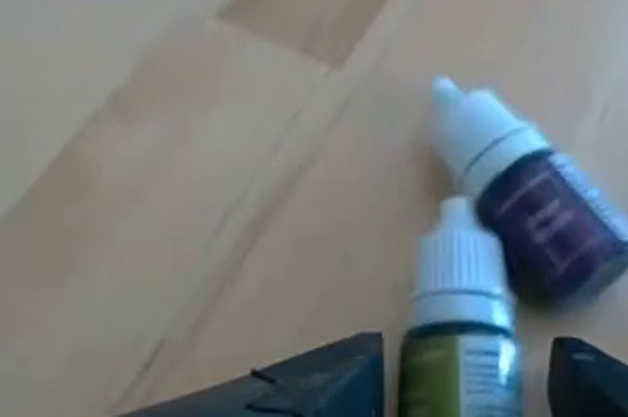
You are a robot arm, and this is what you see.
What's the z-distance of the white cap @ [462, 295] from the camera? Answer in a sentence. The camera is separated from the white cap @ [462, 295] by 0.10 m.
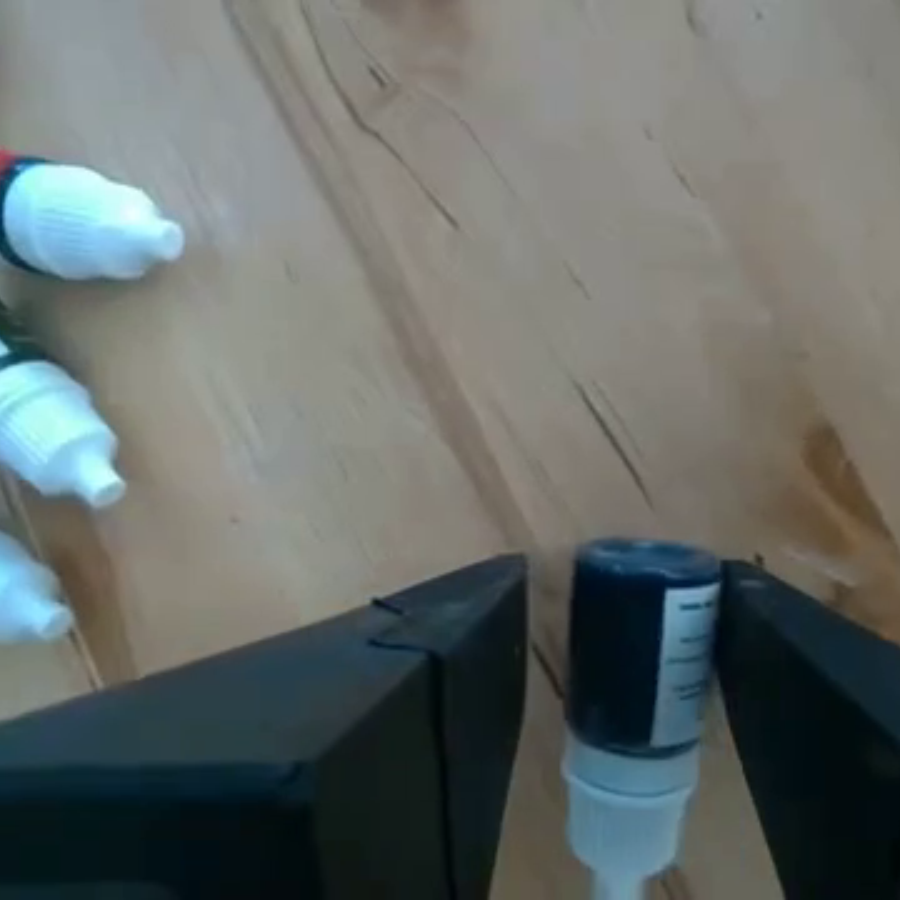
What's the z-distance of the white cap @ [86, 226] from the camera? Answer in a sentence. The camera is separated from the white cap @ [86, 226] by 0.11 m.
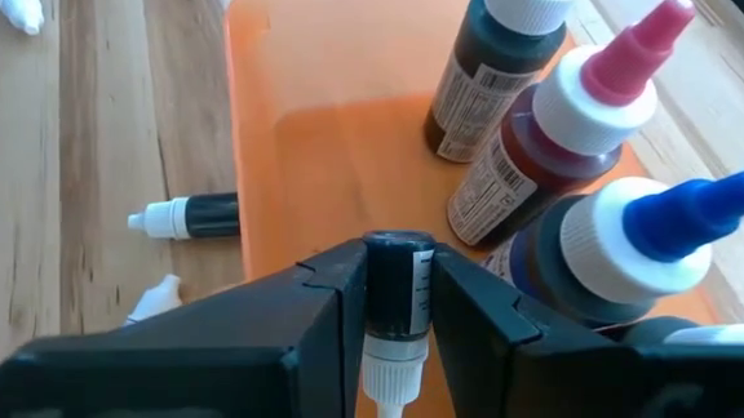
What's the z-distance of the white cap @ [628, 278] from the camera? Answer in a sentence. The camera is separated from the white cap @ [628, 278] by 0.09 m.
